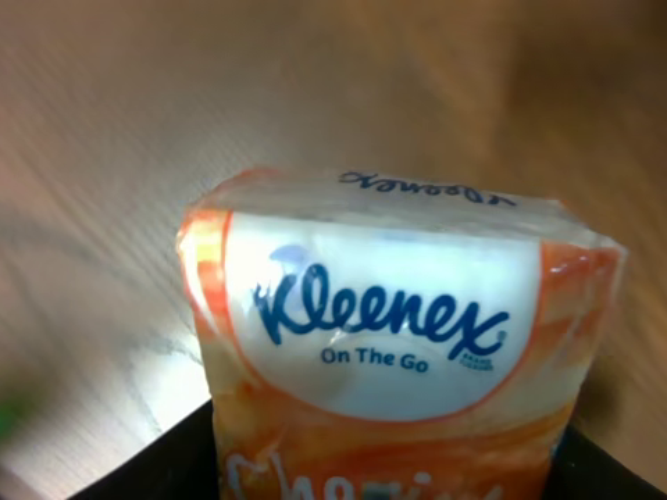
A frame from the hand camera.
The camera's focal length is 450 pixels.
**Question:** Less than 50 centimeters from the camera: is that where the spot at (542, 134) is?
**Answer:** Yep.

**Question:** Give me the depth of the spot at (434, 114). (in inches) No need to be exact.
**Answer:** Roughly 8 inches.

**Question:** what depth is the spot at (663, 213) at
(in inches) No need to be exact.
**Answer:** About 8 inches from the camera.

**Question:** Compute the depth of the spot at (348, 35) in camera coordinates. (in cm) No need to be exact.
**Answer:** Looks like 21 centimeters.

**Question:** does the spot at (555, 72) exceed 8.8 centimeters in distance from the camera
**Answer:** Yep.

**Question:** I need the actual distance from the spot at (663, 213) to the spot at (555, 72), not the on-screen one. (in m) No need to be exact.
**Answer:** Estimated: 0.09 meters.

